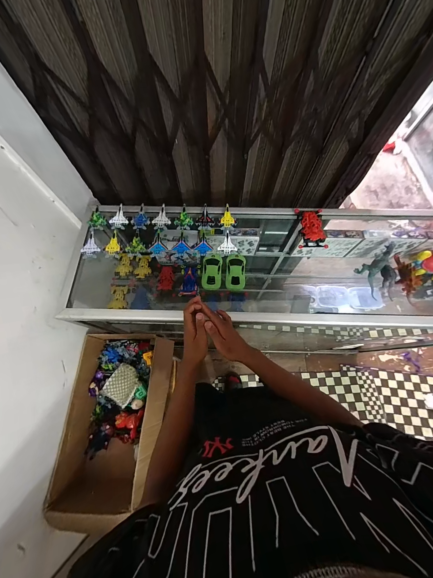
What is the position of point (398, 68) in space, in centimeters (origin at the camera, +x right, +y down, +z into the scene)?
(48.1, -58.3, 55.0)

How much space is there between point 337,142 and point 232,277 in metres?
0.63

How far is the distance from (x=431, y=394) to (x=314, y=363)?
807 mm

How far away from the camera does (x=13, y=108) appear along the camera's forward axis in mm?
501

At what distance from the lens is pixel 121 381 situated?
836mm

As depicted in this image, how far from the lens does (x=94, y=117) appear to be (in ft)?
2.10

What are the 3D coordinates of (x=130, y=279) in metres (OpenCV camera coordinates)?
(-0.361, -0.041, 0.876)

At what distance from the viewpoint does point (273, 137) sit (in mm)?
719

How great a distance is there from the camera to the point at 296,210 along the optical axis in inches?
26.95

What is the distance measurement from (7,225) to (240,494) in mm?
739

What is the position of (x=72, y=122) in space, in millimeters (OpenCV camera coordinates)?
(-443, -512, 640)

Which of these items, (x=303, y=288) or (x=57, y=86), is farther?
(x=303, y=288)

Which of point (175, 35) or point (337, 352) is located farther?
point (337, 352)

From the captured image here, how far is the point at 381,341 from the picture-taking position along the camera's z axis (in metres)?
1.58

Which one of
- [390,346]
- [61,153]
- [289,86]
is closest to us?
[289,86]

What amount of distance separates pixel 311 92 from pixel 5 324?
1108 mm

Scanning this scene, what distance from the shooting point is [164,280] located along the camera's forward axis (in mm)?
856

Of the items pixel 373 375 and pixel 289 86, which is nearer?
pixel 289 86

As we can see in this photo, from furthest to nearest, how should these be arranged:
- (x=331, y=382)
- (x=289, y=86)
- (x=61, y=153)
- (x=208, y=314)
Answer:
(x=331, y=382) → (x=61, y=153) → (x=289, y=86) → (x=208, y=314)

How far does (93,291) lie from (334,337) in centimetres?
166.1

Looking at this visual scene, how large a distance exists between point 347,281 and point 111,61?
145.8cm

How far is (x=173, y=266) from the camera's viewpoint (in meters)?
0.89

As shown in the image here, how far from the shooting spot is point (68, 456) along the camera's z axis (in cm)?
71.0
